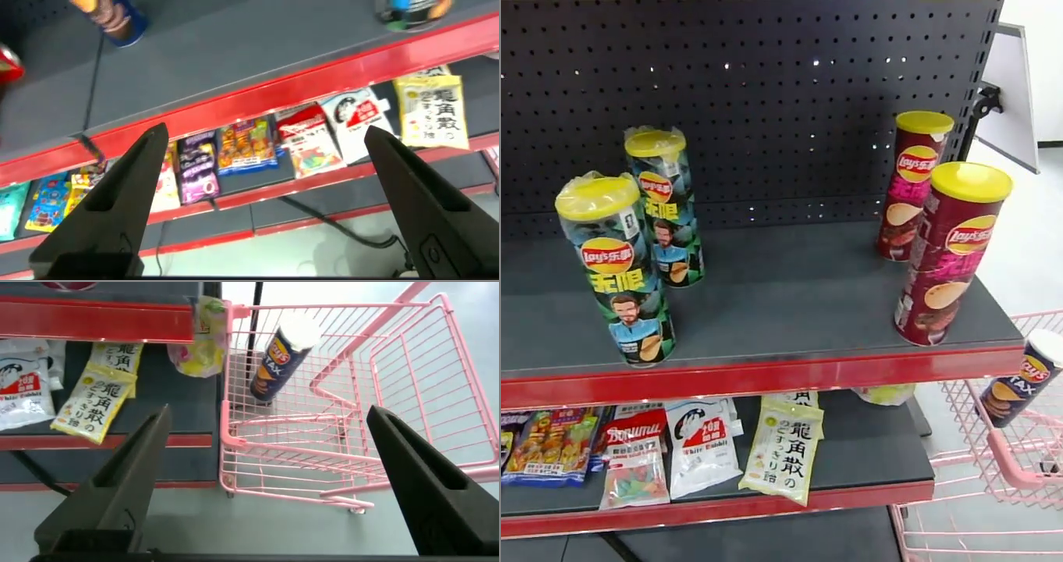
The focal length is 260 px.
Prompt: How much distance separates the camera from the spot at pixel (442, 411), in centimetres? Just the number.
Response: 140

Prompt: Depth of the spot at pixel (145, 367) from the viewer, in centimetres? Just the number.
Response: 69

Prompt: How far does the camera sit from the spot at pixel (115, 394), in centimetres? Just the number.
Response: 63

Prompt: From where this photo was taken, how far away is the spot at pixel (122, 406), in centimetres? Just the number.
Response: 64

